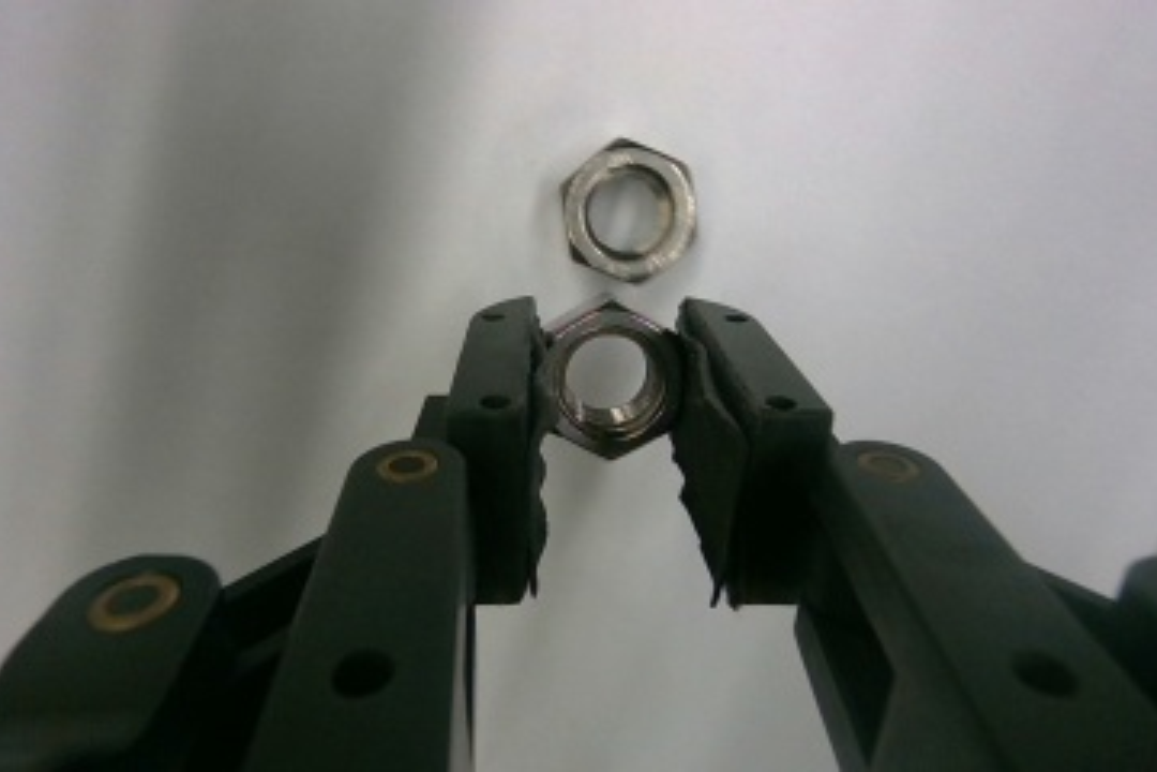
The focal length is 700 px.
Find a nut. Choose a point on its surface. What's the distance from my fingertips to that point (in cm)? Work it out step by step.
Where the fingertips would meet: pixel (625, 398), depth ≈ 11.2 cm
Nut: pixel (625, 159), depth ≈ 11.3 cm
Ahead = object depth − fingertip depth = 11.3 − 11.2 = 0.1 cm
Right of the fingertips ≈ 0.0 cm
Down from the fingertips ≈ -3.9 cm
Total distance = √(ahead² + right² + down²) = √(0.1² + 0.0² + (-3.9)²) = 3.9 cm
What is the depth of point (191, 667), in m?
0.053
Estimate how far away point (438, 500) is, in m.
0.070
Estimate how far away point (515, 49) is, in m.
0.121
